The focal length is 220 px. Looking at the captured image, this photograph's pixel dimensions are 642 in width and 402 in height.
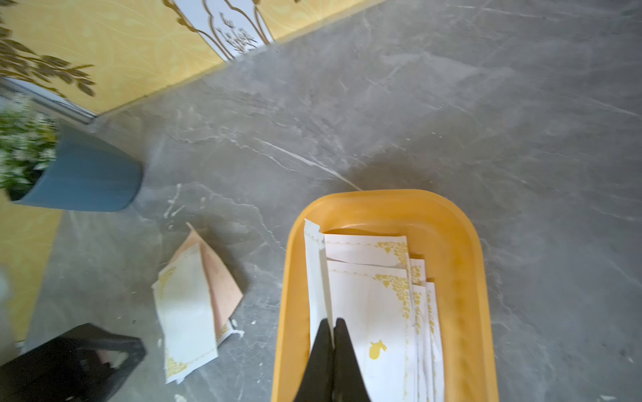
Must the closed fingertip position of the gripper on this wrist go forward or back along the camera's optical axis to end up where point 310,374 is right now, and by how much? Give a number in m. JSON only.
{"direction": "back", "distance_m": 0.029}

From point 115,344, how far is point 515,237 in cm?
37.3

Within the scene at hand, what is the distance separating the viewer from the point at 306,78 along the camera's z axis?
36.9 cm

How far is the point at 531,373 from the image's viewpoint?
0.190 metres

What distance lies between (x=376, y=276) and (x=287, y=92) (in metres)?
0.302

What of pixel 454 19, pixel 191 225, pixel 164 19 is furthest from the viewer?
pixel 164 19

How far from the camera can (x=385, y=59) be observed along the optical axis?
0.327 meters

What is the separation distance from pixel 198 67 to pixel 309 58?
26.9 cm

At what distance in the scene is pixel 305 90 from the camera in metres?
0.362

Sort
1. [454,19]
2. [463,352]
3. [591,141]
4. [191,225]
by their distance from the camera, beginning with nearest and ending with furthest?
1. [463,352]
2. [591,141]
3. [454,19]
4. [191,225]

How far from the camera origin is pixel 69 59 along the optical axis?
454 millimetres

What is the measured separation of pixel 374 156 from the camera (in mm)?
291

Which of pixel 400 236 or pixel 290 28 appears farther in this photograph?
pixel 290 28

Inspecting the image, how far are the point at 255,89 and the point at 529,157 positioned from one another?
0.403 meters

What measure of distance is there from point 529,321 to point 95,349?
1.199 ft

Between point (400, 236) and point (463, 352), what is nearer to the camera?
point (463, 352)

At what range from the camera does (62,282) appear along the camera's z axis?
44.2 cm

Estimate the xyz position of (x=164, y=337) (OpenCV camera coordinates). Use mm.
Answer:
(-237, 181, 325)

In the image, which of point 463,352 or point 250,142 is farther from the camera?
point 250,142

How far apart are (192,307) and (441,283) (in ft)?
1.041

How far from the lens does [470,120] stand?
0.864 ft

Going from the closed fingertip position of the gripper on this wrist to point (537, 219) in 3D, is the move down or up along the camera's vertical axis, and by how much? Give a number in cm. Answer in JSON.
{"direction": "up", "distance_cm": 3.6}

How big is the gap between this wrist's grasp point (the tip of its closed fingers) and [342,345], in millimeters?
19

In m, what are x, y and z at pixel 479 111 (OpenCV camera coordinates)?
(0.176, -0.099, 0.263)

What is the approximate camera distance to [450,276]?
0.708 feet

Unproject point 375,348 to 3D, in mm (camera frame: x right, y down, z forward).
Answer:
(45, 132, 219)

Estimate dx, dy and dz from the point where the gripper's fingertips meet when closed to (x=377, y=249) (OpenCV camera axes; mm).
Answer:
(52, -4, 150)
